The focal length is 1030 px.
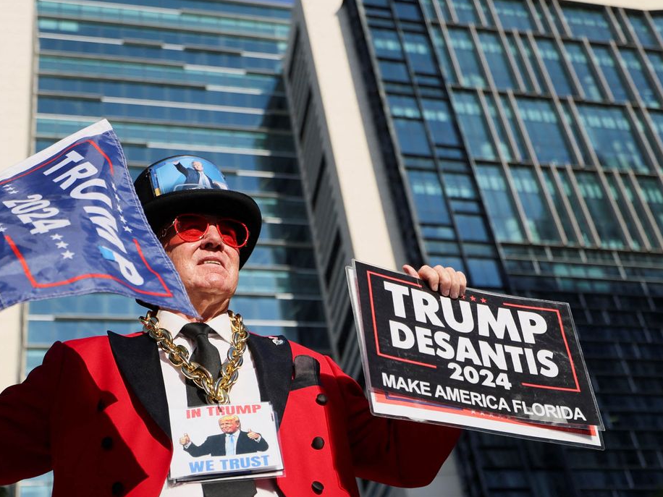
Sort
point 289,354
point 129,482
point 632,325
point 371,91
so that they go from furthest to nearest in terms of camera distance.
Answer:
point 371,91
point 632,325
point 289,354
point 129,482

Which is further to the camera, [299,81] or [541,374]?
[299,81]

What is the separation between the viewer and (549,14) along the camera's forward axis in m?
53.6

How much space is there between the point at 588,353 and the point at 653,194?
38.2 feet

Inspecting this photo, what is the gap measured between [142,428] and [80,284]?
51cm

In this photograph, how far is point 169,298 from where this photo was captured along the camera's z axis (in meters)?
2.84

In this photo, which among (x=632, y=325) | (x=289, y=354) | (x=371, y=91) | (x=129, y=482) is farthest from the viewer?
(x=371, y=91)

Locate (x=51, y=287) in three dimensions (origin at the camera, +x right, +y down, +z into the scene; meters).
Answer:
(-0.73, 0.10, 2.66)

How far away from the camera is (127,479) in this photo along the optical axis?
281 centimetres

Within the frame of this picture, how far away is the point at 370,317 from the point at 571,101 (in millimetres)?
48556

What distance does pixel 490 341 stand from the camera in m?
3.41

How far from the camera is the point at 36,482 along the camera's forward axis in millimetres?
37393

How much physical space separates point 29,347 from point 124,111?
15.2m

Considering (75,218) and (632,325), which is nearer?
(75,218)

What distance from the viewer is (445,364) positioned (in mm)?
3214

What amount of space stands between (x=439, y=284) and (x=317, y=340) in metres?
43.3

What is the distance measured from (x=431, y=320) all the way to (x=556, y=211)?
1646 inches

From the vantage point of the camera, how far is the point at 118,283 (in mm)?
2765

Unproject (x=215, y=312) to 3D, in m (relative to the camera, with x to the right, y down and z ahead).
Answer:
(-0.39, 0.22, 3.45)

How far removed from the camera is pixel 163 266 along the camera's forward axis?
9.93 ft

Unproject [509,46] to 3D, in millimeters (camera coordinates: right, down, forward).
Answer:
(8658, -9848, 51028)

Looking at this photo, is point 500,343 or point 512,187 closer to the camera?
point 500,343

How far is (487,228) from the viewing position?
42.0 m
